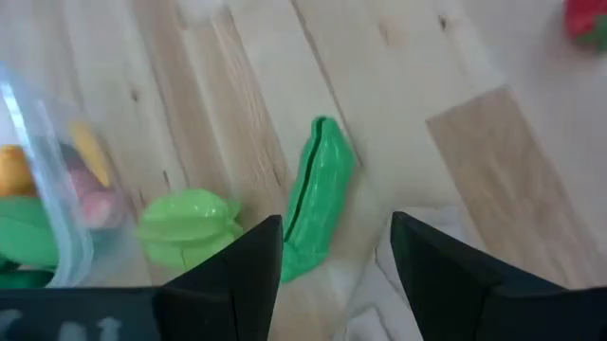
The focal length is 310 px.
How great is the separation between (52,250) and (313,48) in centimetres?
23.0

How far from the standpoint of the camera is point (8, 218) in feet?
0.703

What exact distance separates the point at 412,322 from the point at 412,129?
0.105 m

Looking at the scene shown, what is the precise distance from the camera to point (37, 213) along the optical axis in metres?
0.217

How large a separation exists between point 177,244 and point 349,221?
0.104 meters

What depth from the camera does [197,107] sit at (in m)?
0.230

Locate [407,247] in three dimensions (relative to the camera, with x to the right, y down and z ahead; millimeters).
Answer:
(29, 22, 90)

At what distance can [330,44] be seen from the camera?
202 mm

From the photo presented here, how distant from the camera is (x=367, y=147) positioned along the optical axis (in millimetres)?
188

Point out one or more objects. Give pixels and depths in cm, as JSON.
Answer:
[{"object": "dark green pod", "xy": [318, 198], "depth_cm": 16.6}, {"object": "light green pepper", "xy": [185, 227], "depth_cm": 17.5}]

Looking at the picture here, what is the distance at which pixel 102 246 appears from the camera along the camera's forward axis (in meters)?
0.214

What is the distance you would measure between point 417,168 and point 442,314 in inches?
4.60

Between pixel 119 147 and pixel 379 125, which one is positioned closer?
pixel 379 125

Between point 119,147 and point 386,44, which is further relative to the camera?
point 119,147

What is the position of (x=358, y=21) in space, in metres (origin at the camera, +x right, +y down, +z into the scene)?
(0.034, -0.099, 0.198)

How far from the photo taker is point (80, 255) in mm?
169

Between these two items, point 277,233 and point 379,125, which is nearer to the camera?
point 277,233

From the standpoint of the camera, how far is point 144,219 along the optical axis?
196 mm
